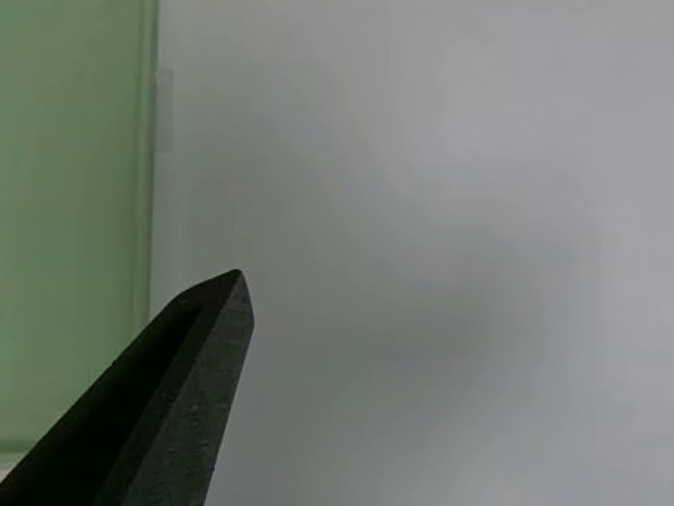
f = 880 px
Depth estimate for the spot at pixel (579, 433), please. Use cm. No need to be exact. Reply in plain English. Roughly 29 cm.
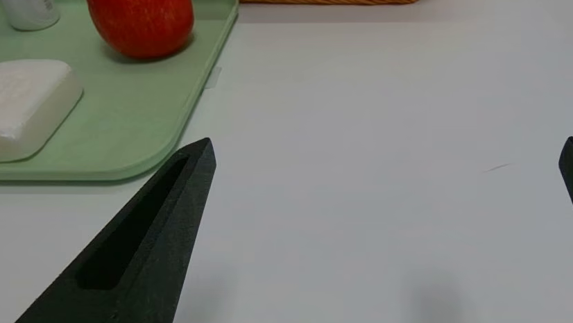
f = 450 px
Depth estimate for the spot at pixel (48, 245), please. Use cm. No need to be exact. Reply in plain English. Roughly 25 cm.
